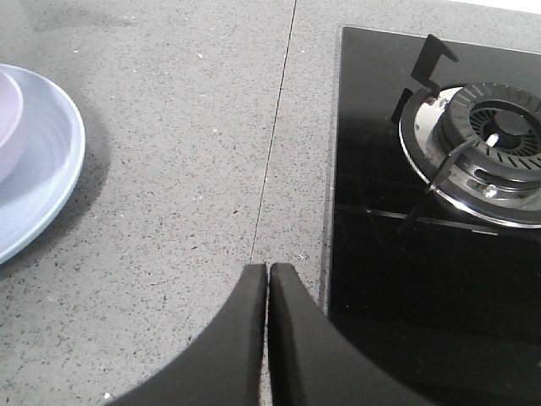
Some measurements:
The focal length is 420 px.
how far apart the point at (306, 161) and the gas burner located at (482, 144)
Options: 72 mm | 152 mm
Answer:
152 mm
Is the gas burner located at (482, 144) farther from the camera than the point at (234, 33), or is it the other way around?
Options: the gas burner located at (482, 144) | the point at (234, 33)
Answer:
the point at (234, 33)
Need depth of the point at (457, 43) from the camera.
Options: 941 mm | 1733 mm | 511 mm
Answer:
511 mm
